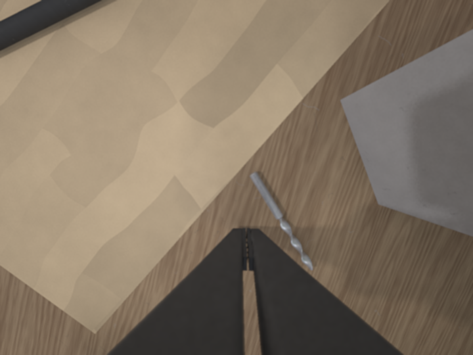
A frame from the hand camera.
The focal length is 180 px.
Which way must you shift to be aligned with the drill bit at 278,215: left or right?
Confirmed: right.
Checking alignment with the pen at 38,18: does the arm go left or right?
left
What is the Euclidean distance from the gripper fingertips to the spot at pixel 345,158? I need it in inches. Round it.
About 3in straight-line.
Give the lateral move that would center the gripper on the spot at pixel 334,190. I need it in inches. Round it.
For the spot at pixel 334,190: 2in to the right.
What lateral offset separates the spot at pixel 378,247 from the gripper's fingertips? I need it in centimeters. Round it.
Roughly 9cm to the right.
